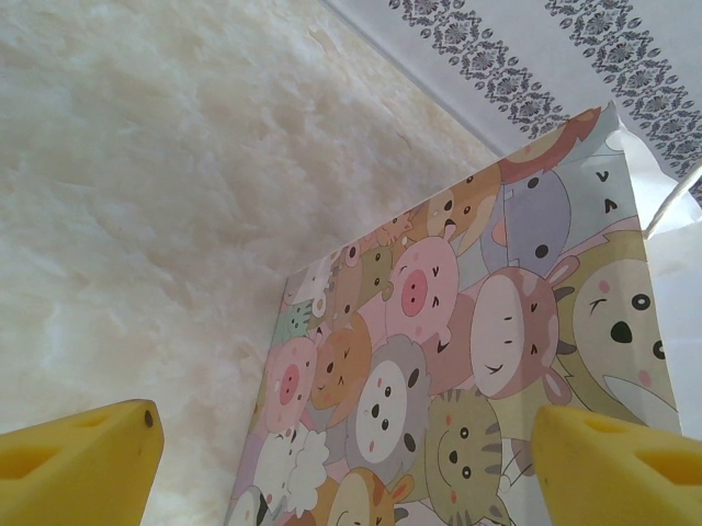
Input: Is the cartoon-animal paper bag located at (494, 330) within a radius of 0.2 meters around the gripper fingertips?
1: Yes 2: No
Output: 1
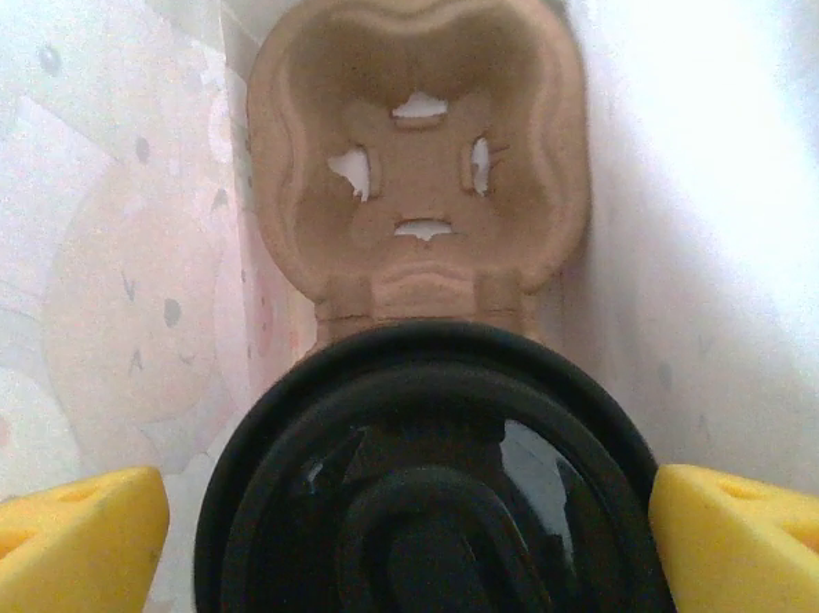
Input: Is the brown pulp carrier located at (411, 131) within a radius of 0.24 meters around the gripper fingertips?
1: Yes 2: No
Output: 1
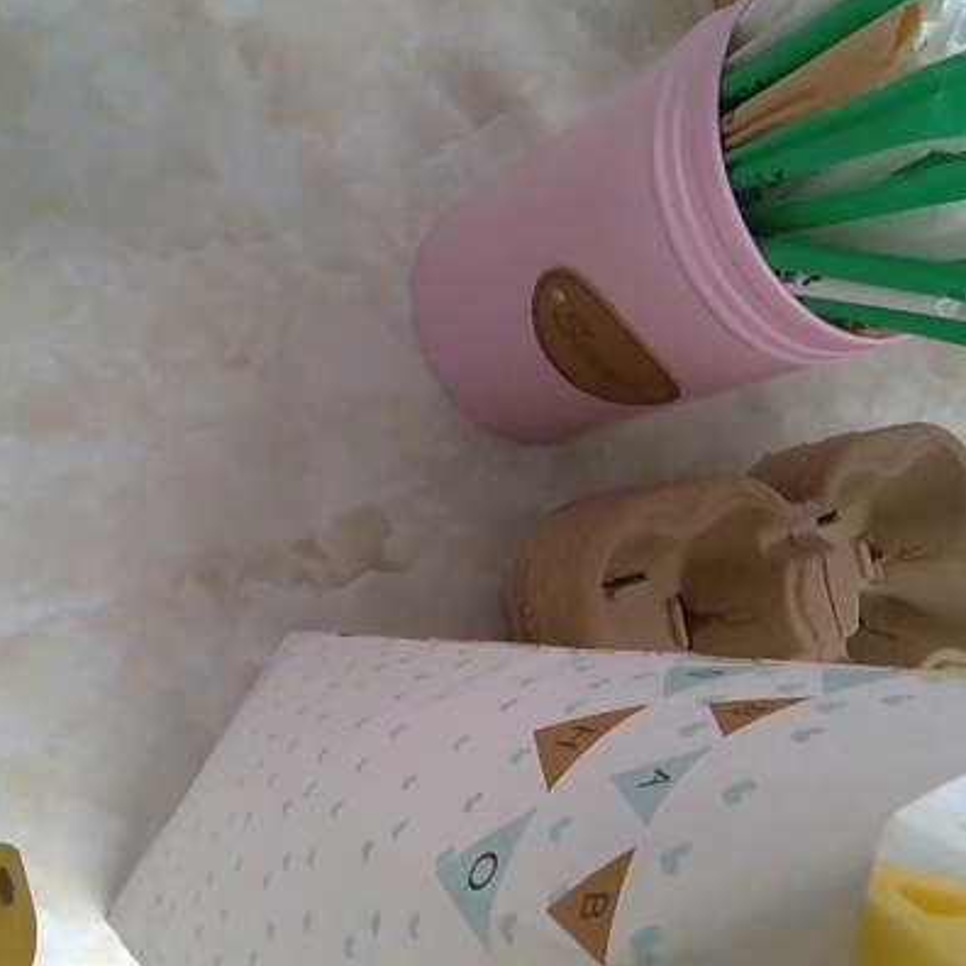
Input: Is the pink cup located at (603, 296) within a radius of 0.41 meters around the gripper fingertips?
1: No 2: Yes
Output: 2
